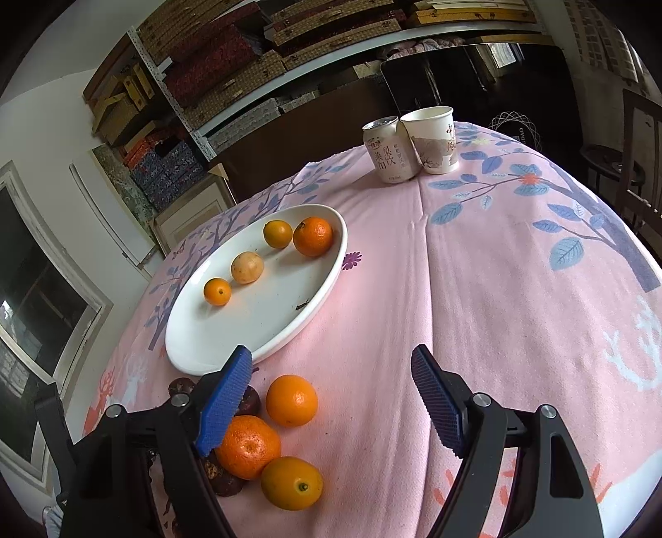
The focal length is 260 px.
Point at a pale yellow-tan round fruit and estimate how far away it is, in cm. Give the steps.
Position in the image: (247, 267)
Endpoints: (235, 280), (259, 255)
Size in the image = √((259 - 235)² + (280 - 255)²) = 35 px
True size ≈ 4.2 cm
Depth = focal length × true size / size in the image = 260 × 4.2 / 35 = 31.2 cm
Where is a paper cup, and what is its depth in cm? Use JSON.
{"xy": [430, 128], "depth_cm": 25.2}
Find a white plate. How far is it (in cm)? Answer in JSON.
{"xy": [260, 318], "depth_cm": 25.4}
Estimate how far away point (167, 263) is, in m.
0.603
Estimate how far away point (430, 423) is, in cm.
12.4
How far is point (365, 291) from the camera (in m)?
0.224
